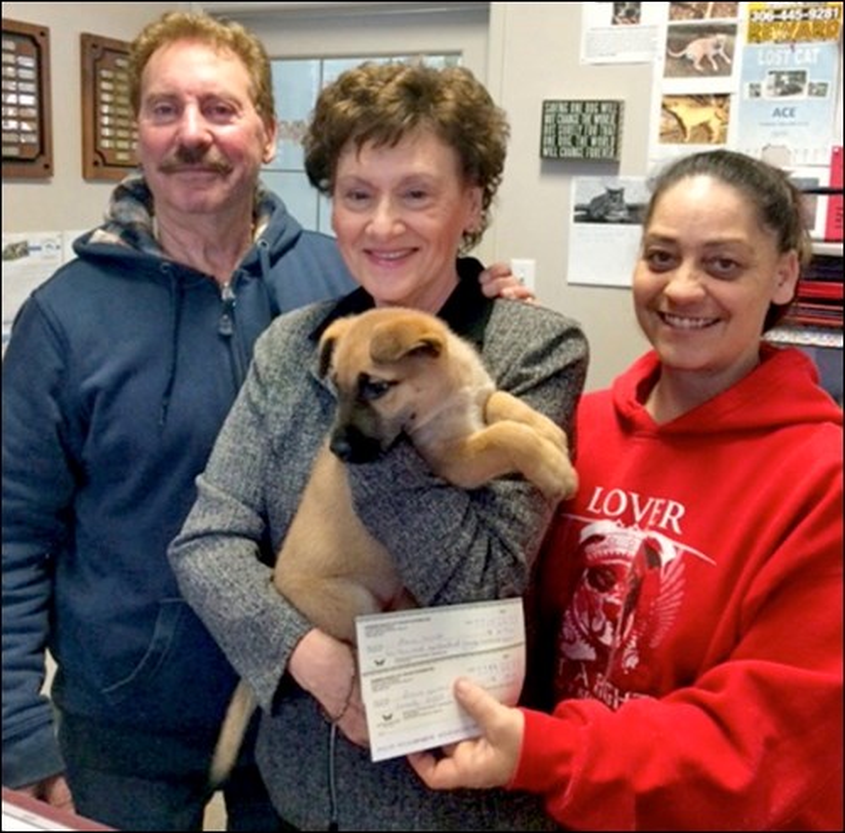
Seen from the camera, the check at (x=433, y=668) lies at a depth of 1.4 m.
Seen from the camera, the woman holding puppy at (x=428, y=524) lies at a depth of 1.4 m.
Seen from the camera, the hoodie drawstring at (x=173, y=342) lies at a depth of 1.6 m.
